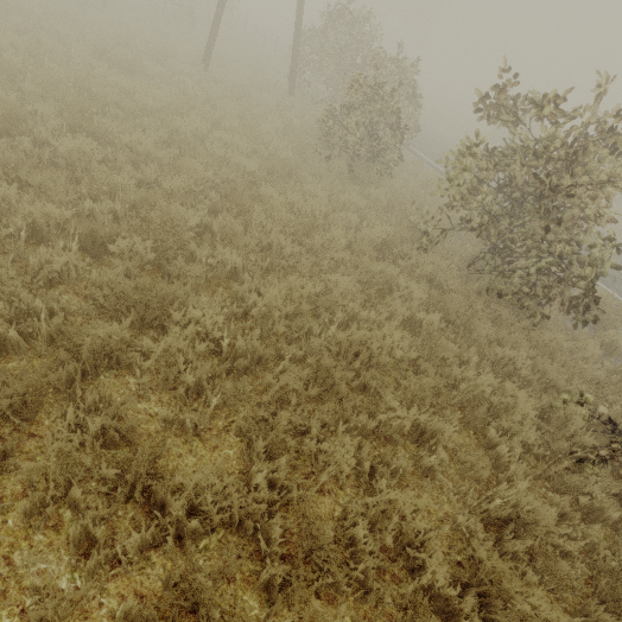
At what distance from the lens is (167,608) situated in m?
2.15

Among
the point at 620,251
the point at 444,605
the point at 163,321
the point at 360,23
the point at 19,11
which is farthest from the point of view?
the point at 360,23

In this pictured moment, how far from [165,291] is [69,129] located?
16.8 ft

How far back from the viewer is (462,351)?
5.22 meters

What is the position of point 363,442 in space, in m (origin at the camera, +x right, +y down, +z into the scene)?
(0.56, 1.43, 4.08)

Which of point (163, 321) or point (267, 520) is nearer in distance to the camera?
point (267, 520)

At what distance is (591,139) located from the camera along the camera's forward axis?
6283 millimetres

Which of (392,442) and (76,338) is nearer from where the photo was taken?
(76,338)

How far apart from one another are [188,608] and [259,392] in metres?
2.03

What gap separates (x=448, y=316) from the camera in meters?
6.10

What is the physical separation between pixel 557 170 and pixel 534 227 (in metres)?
1.03

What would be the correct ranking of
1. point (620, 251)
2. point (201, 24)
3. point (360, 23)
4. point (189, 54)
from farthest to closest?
point (201, 24)
point (189, 54)
point (360, 23)
point (620, 251)

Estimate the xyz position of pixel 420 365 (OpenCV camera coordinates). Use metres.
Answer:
(1.40, 0.71, 4.98)

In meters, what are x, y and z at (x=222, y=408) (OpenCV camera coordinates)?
(-0.90, 1.00, 3.73)

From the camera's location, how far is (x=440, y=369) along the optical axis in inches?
199

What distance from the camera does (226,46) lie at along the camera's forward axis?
1884cm

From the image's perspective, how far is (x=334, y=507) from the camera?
3.37 metres

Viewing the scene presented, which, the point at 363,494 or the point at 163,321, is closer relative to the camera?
the point at 363,494

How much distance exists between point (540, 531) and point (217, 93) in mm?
13023

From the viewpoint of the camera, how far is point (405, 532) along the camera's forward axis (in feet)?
10.0

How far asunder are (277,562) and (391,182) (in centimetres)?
974

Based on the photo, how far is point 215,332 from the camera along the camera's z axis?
3915 mm

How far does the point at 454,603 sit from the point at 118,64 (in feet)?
47.9
